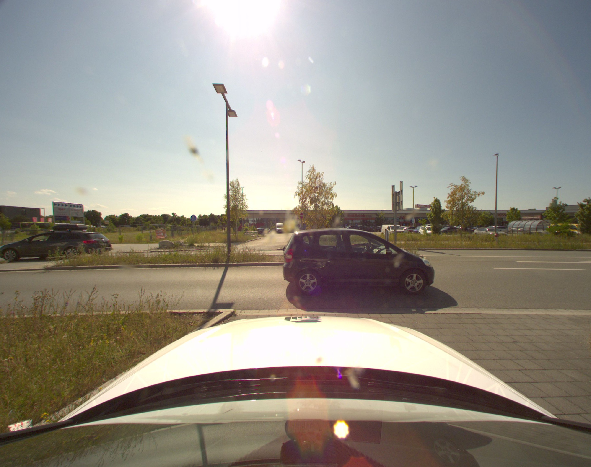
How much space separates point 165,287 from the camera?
5983 millimetres

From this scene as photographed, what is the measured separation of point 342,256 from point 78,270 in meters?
9.85

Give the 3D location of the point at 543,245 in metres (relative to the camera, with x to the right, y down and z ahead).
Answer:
(16.46, 0.91, 14.92)

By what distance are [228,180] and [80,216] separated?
49.6ft

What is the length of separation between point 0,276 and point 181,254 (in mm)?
5444

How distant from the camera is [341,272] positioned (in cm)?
514

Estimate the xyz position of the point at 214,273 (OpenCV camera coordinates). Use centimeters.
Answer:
(-285, 137, 736)

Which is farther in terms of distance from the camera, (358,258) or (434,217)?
(434,217)

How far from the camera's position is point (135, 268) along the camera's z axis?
8.43 metres

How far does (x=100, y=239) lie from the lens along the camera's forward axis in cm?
1060

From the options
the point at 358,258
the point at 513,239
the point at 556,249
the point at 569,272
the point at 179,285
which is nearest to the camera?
the point at 358,258

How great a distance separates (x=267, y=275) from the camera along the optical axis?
5.27 meters

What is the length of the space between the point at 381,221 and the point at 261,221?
35985 mm

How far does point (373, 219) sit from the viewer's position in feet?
234

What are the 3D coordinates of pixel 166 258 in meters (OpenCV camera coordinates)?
(-5.70, 1.10, 9.45)

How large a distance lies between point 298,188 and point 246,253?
16939mm

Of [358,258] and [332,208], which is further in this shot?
[332,208]

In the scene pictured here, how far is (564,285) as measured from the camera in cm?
583

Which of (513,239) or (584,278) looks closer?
(584,278)

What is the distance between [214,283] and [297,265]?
2746 mm

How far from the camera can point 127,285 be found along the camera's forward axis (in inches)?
244

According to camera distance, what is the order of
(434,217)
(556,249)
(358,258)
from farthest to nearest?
(434,217) > (556,249) > (358,258)

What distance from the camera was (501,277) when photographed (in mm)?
6662
